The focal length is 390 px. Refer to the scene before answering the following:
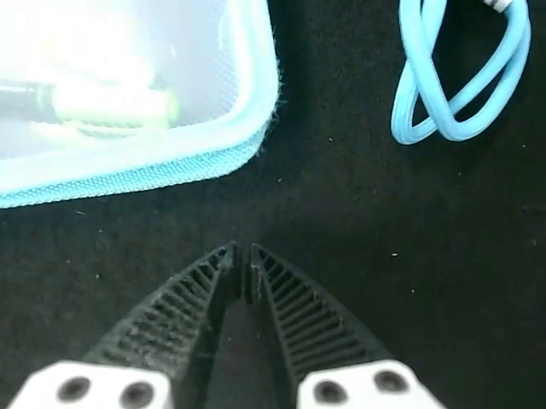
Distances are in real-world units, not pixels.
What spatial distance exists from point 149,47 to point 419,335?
144 mm

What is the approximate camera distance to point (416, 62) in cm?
11.0

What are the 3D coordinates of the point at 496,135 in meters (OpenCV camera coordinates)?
(0.083, -0.023, 0.141)

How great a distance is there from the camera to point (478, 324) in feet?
0.45

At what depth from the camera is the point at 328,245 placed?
0.14 metres

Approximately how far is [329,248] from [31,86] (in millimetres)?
127

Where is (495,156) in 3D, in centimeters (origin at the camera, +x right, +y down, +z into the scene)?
(8.2, -1.6, 14.1)

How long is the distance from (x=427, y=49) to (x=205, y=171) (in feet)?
0.26

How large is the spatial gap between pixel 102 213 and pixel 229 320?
6.1 centimetres

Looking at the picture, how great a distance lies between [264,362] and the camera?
5.49 inches

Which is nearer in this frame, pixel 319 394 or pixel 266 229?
pixel 319 394

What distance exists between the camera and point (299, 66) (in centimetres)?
14.5

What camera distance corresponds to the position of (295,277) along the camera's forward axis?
10.9cm

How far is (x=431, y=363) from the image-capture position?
137mm

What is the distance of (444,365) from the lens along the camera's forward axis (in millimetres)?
137

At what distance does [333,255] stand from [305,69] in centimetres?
7.0

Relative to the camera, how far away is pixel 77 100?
14.4cm

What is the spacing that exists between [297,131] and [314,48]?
0.03m

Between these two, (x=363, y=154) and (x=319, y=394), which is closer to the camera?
(x=319, y=394)

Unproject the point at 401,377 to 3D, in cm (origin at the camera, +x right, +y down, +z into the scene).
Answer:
(2.6, 3.5, 7.6)

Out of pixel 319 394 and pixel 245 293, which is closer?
pixel 319 394
